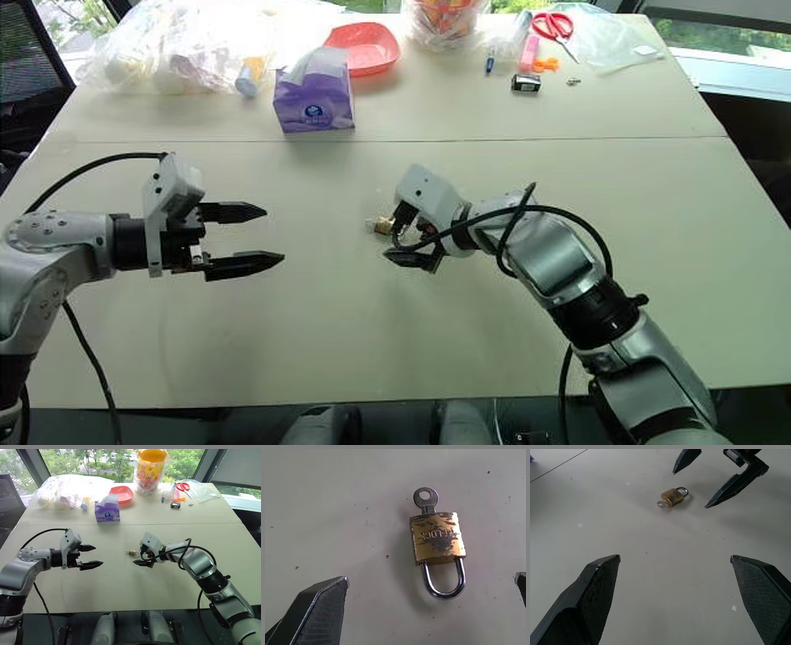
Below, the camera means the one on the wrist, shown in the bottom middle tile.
Camera-to-key seen at column 425, row 498 range? The estimated depth of the key seen at column 425, row 498 from the camera is 13.2 cm.
how far is it the padlock seen at column 438, row 544 to point column 335, row 626 The segment joining the padlock seen at column 438, row 544 and point column 335, row 626 has a length of 5.8 cm.
please estimate depth for the padlock seen at column 438, row 544 Measured from the camera, the padlock seen at column 438, row 544 is 11.3 cm away.
Work out how much farther point column 399, row 589 lies from the camera than point column 335, row 626 does. The front-to-back separation from point column 335, row 626 back to point column 399, row 589 is 3.3 cm.
Point column 337, row 543: more than 6 cm from the lens or not? yes
In the actual world, the key seen at column 425, row 498 is how far from point column 337, row 543? As the crow flies, the key seen at column 425, row 498 to point column 337, row 543 is 5.2 cm.
Estimate depth: point column 483, row 596. The estimated depth of point column 483, row 596 from the camera is 11.2 cm.
How far does the camera sit from point column 514, row 478? The camera is separated from point column 514, row 478 by 14.2 cm.
